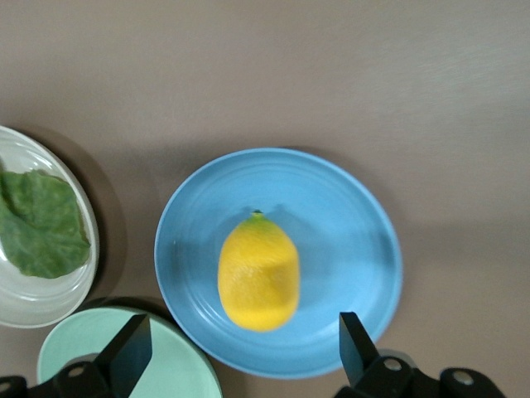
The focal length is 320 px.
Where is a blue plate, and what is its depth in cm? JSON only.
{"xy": [349, 232], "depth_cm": 25.9}
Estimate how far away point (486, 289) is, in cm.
25.7
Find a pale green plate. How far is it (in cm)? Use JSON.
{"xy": [177, 365], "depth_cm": 32.2}
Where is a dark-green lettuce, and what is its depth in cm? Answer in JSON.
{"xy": [41, 224], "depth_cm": 30.7}
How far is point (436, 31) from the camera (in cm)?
22.2
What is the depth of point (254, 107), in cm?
25.8
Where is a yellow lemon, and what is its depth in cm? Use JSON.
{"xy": [257, 273], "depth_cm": 22.3}
